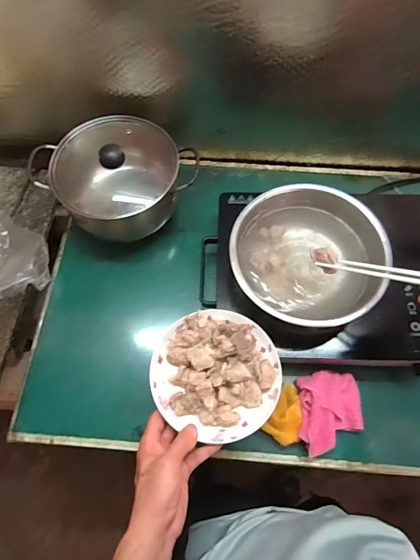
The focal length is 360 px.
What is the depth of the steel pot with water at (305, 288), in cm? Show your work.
Endpoints: (229, 255), (392, 255)
Actual span ≈ 26.1 cm
Apparent span = 392 − 229 = 163 px
Depth = focal length × actual span / apparent span = 360 × 26.1 / 163 = 57.6 cm
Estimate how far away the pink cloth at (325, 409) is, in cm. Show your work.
Endpoints: (325, 370), (325, 453)
Actual span ≈ 12.9 cm
Apparent span = 453 − 370 = 83 px
Depth = focal length × actual span / apparent span = 360 × 12.9 / 83 = 56.0 cm
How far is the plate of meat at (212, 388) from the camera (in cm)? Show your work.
Endpoints: (215, 309), (215, 445)
Actual span ≈ 18.6 cm
Apparent span = 445 − 309 = 136 px
Depth = focal length × actual span / apparent span = 360 × 18.6 / 136 = 49.2 cm
